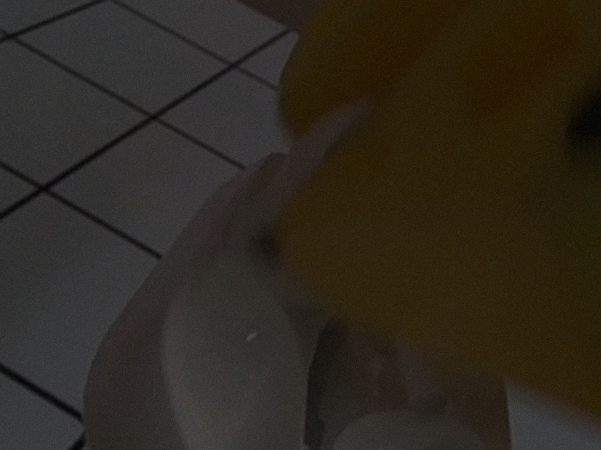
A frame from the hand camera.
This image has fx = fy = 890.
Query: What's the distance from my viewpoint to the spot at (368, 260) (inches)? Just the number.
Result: 2.8
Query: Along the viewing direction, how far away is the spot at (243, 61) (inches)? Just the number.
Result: 23.7
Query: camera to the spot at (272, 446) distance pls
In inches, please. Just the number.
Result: 3.0
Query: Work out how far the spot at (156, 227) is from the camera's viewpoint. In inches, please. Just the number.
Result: 17.2
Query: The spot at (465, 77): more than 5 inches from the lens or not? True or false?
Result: False
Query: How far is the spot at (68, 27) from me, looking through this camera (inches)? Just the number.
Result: 21.9
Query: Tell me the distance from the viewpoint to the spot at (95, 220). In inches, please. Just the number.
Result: 16.8
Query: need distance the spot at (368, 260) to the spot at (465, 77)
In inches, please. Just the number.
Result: 0.6
